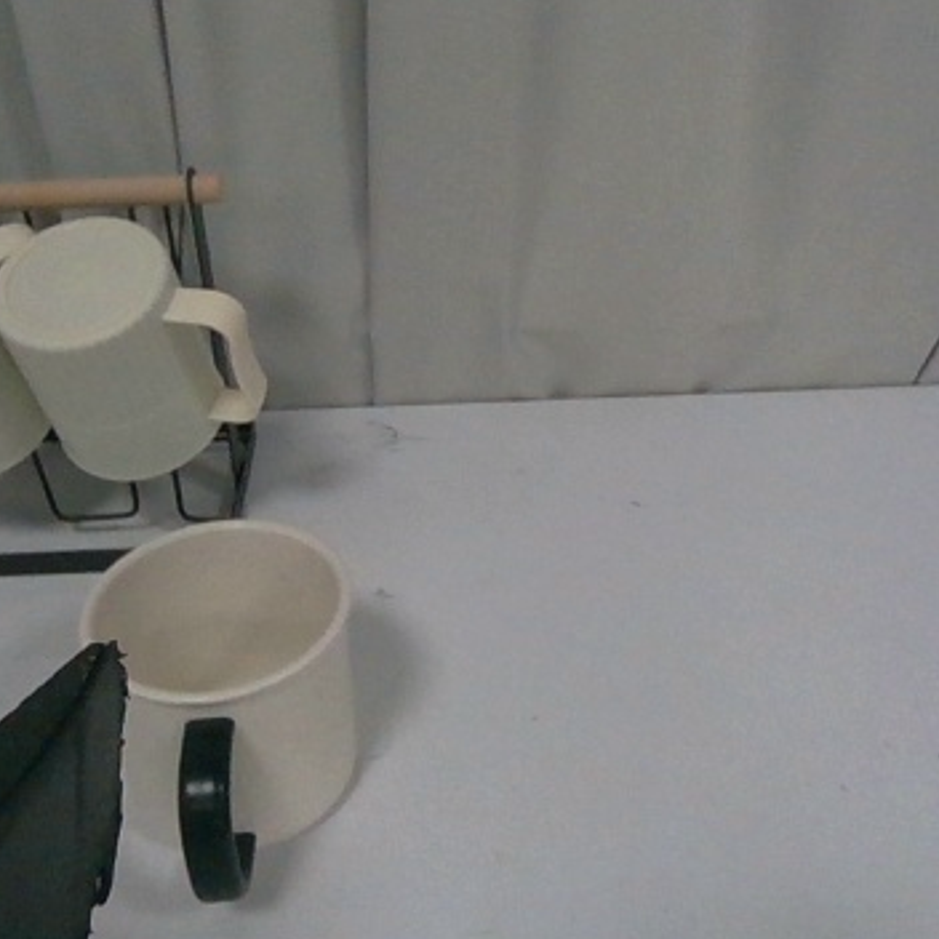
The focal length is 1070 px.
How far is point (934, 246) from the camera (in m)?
0.59
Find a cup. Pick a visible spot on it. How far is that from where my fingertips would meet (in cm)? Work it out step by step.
Where the fingertips would meet: pixel (511, 649), depth ≈ 10.0 cm
Cup: pixel (228, 612), depth ≈ 43.3 cm
Ahead = object depth − fingertip depth = 43.3 − 10.0 = 33.3 cm
Right of the fingertips ≈ -8.9 cm
Down from the fingertips ≈ 6.0 cm
Distance = √(ahead² + right² + down²) = √(33.3² + (-8.9)² + 6.0²) = 35.0 cm
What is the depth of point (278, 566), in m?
0.41
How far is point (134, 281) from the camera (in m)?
0.43
